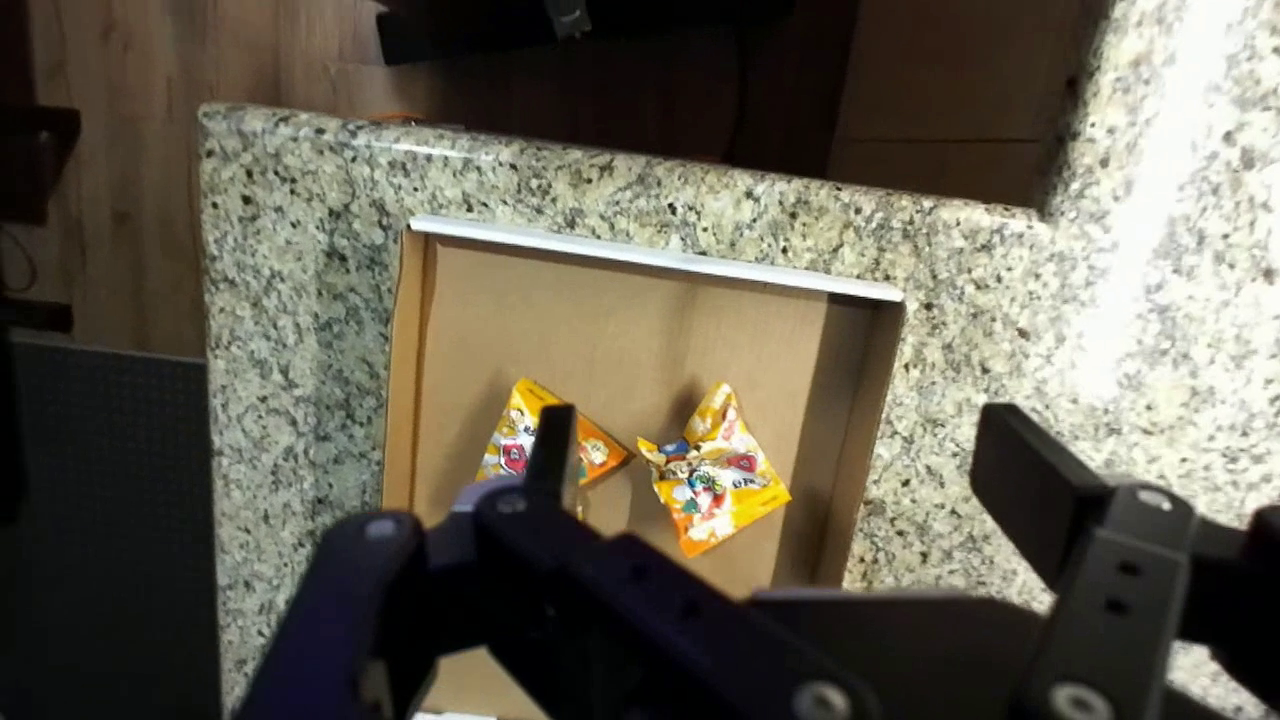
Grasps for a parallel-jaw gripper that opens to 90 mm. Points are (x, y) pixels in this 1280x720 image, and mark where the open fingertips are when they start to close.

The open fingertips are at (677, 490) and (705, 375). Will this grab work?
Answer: No

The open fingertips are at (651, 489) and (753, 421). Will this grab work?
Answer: Yes

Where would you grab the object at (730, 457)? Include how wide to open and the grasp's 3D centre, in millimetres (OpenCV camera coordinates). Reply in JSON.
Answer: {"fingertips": [[648, 485], [758, 430]], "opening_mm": 90, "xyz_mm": [42, 70, 531]}

